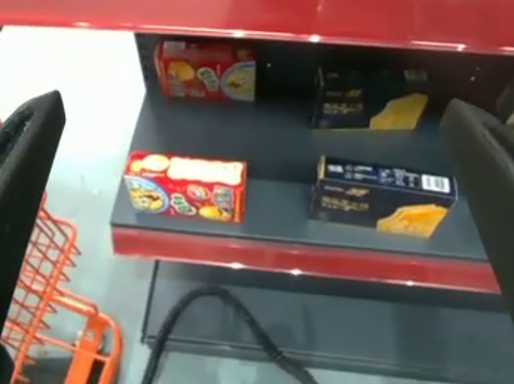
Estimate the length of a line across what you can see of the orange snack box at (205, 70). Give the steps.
Physical size: about 16.5 cm
Edge pixels: (156, 68), (254, 72)
Size in the image = sqrt((254 - 156)^2 + (72 - 68)^2) = 98 px
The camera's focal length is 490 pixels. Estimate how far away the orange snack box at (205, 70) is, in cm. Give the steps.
Distance from the camera = focal length * physical size / size in the image = 490 * 16.5 / 98 = 82.5 cm
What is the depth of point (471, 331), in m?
1.10
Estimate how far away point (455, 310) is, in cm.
112.0
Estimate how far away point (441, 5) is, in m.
0.31
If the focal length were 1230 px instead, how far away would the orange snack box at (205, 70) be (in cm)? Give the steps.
Distance from the camera = focal length * physical size / size in the image = 1230 * 16.5 / 98 = 207.1 cm
